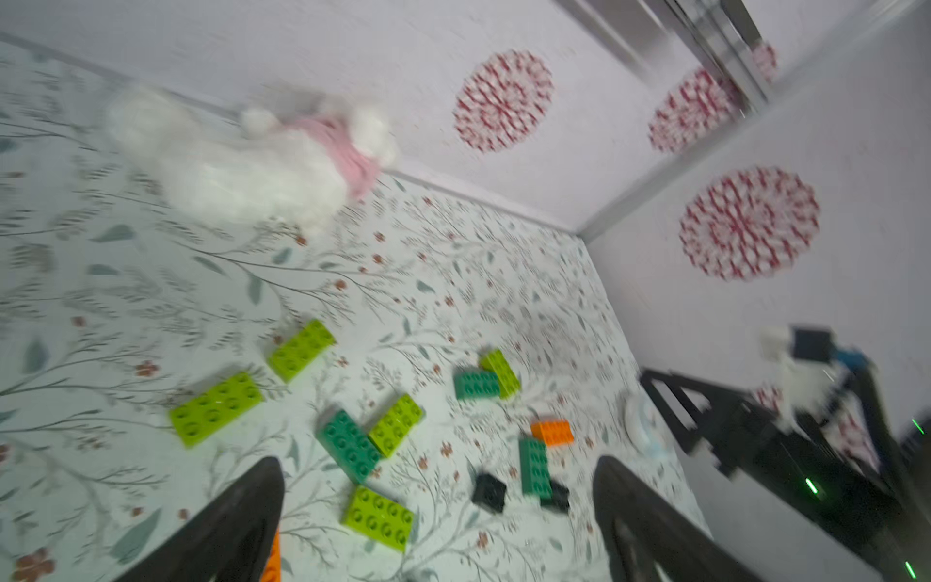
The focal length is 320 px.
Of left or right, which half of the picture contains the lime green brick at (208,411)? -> left
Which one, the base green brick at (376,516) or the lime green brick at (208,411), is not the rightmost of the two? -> the lime green brick
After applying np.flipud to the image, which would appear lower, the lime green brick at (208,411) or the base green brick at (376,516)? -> the lime green brick
